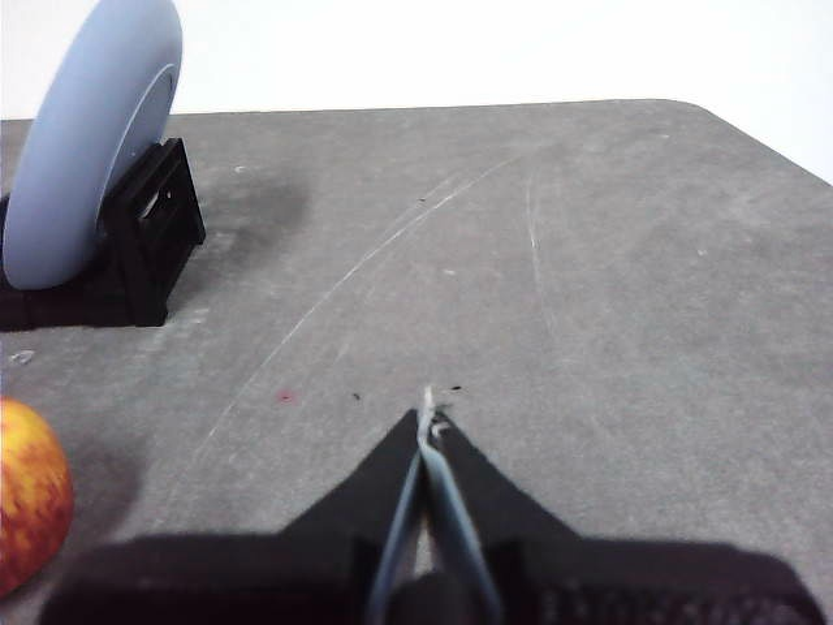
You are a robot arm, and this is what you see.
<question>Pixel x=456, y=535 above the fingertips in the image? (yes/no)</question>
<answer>No.</answer>
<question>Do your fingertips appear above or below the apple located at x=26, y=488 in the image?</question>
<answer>In the image, the fingertips are above the apple located at x=26, y=488.</answer>
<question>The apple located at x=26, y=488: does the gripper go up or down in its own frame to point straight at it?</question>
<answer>In the gripper's own frame, pointing straight at the apple located at x=26, y=488 requires the gripper to move down.</answer>
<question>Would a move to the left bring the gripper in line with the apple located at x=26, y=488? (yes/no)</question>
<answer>yes</answer>
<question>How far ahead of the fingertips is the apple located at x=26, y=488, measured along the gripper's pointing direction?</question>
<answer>The gripper's remaining advance to be level with the apple located at x=26, y=488 is 52 mm.</answer>
